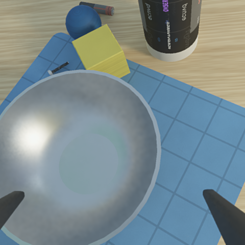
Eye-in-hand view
1. Which one is deeper in the image, the cube at (x=101, y=52) or the bolt at (x=58, y=68)? Reply in plain English.
Between the bolt at (x=58, y=68) and the cube at (x=101, y=52), the one lying at greater depth is the bolt.
2. Which is the more faraway one, the battery at (x=100, y=8) or the spot at (x=211, y=139)? Reply in plain English.
Measured from the camera, the farther of the battery at (x=100, y=8) and the spot at (x=211, y=139) is the battery at (x=100, y=8).
3. Along the viewing direction, how far away is the bowl at (x=73, y=159)? Round it. Reply in plain English.
Relative to the camera, the bowl at (x=73, y=159) sits at a depth of 25 cm.
4. camera to the spot at (x=161, y=4) distance pls
Round it. Reply in plain English.
The spot at (x=161, y=4) lies at roughly 20 cm from the camera.
5. I need the actual distance from the bowl at (x=73, y=159) to the cube at (x=101, y=52), not the on-screen one. Round it. Reply in plain English.
The Euclidean distance from the bowl at (x=73, y=159) to the cube at (x=101, y=52) measures 11 cm.
